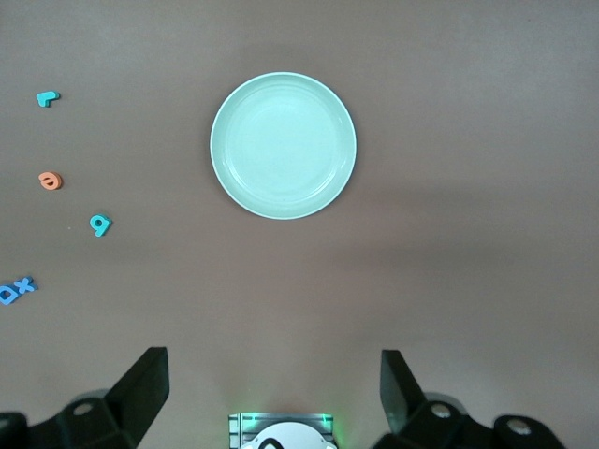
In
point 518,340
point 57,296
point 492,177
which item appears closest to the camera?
point 492,177

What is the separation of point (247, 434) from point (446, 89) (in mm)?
691

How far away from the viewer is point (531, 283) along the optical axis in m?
0.601

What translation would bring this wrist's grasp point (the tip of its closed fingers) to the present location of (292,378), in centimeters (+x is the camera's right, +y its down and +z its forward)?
(-0.6, 21.4, 48.5)

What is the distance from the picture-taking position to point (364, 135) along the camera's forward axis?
51.4cm

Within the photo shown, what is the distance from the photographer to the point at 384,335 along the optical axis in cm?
62.5

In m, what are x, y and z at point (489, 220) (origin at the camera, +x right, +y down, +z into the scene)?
(0.292, -0.009, 0.562)

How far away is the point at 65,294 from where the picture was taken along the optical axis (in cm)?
58.1

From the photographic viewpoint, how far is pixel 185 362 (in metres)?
0.631

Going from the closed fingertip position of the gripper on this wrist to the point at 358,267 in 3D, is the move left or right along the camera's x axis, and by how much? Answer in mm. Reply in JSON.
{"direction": "right", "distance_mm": 102}

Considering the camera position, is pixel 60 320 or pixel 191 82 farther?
pixel 60 320

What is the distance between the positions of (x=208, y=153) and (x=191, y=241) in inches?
5.48

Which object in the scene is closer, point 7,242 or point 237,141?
point 237,141

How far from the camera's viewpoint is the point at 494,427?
0.099m

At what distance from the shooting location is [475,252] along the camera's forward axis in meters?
0.579

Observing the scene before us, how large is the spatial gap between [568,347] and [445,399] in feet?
0.780

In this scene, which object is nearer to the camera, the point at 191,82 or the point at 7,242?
the point at 191,82

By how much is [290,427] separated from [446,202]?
0.487 metres

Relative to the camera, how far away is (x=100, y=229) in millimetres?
539

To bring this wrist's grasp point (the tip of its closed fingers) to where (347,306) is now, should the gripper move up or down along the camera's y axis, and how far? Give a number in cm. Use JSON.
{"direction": "down", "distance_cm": 7.4}

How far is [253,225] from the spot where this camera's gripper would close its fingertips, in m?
0.398

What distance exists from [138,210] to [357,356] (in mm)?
438

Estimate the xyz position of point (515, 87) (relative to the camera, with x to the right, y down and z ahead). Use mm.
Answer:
(297, -193, 500)

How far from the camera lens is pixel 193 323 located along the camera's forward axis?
0.605 meters

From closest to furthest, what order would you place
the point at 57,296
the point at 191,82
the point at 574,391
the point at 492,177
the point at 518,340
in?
the point at 191,82 < the point at 492,177 < the point at 57,296 < the point at 518,340 < the point at 574,391

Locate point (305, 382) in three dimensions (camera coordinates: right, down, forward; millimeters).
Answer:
(7, 283, 653)

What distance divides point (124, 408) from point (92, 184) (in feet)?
1.622
